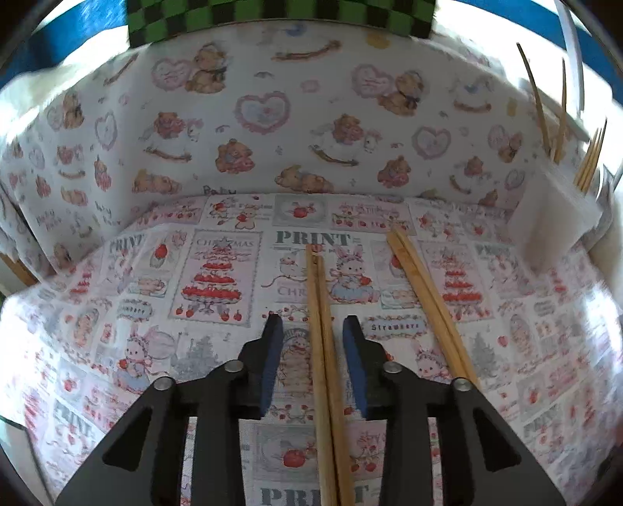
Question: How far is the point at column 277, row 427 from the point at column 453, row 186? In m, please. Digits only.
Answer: 0.243

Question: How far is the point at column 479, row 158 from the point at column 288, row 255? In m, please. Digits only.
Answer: 0.195

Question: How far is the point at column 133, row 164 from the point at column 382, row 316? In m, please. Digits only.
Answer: 0.220

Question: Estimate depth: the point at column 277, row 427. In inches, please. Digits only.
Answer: 3.8

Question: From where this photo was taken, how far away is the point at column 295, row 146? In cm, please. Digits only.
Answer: 16.1

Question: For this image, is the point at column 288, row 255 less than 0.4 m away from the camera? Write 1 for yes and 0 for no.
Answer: 1

